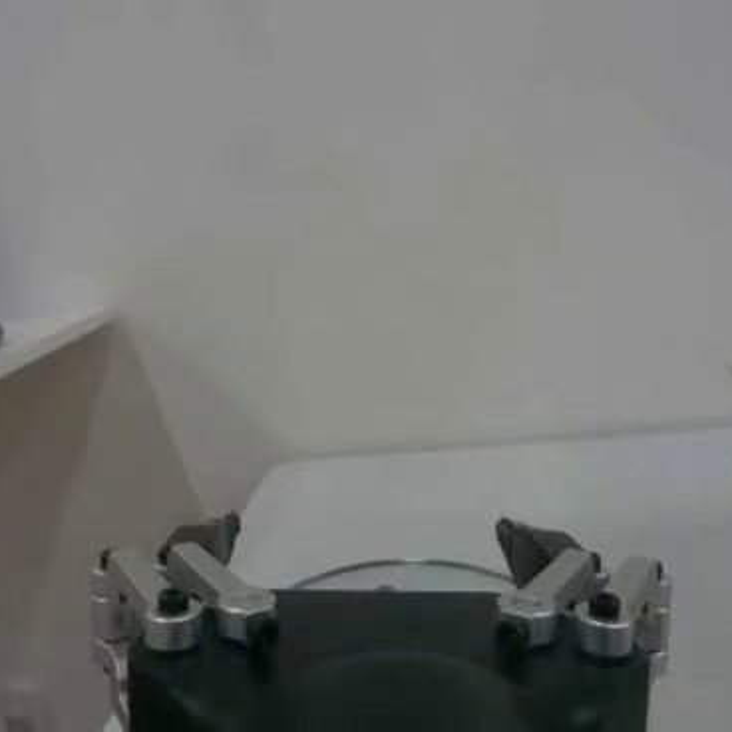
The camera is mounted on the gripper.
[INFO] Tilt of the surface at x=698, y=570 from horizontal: 0 degrees
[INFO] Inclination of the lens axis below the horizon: 19 degrees
